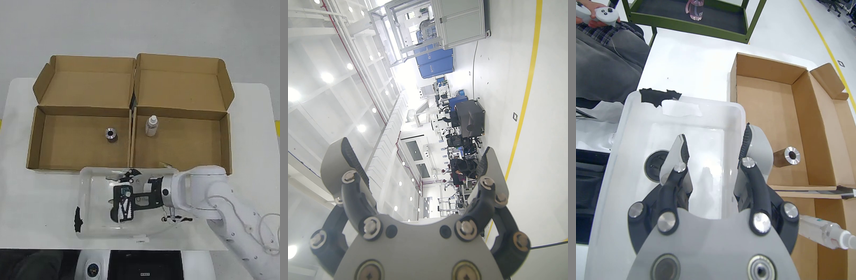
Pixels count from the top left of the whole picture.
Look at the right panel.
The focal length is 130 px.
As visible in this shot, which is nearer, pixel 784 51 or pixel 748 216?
pixel 748 216

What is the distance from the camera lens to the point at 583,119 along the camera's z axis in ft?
1.68

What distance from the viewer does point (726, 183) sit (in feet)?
0.90

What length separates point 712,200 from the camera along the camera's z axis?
269 mm

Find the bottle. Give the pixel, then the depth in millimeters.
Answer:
[827,234], 180 millimeters

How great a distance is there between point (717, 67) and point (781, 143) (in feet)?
0.94

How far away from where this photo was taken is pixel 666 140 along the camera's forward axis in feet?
0.95

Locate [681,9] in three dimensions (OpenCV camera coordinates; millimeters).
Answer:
(-216, -803, 710)

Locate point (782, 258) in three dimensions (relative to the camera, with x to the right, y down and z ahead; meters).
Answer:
(0.026, 0.047, 0.047)

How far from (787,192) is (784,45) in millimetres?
1906

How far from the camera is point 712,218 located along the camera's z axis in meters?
0.26

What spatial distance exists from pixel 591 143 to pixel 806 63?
0.88 meters

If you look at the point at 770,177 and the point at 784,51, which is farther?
the point at 784,51

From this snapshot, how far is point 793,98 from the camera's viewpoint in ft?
1.23

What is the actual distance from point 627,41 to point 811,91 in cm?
62.5

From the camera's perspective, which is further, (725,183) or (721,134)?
(721,134)

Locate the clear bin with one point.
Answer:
(615, 159)

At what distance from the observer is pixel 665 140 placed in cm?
28.8

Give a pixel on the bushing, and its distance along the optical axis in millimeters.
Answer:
(788,157), 260 millimeters

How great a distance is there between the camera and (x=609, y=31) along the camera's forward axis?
15.81 inches
